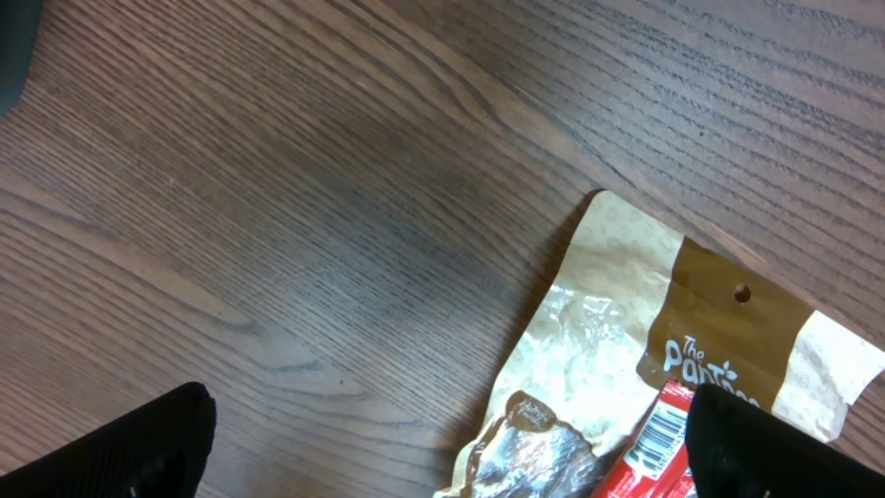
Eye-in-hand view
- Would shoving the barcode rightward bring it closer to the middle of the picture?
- No.
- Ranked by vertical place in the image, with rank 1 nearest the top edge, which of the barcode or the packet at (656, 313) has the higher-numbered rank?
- The barcode.
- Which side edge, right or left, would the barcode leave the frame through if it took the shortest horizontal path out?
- Right.
